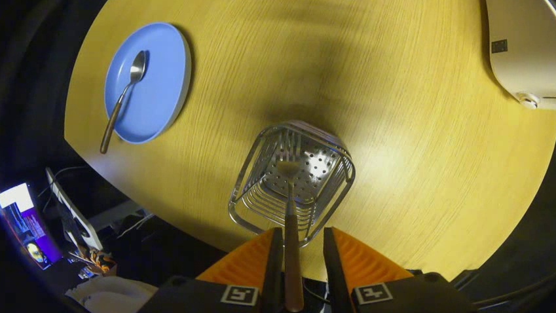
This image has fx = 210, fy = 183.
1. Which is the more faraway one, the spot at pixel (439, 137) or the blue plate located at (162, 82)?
The blue plate located at (162, 82).
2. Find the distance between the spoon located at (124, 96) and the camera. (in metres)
0.296 m.
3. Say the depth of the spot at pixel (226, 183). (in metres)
0.287 m.
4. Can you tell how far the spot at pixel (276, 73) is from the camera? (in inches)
9.4 in.
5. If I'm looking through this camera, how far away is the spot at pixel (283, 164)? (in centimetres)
25.1 cm.
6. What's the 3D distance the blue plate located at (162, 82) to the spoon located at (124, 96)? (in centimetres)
10.4 cm.
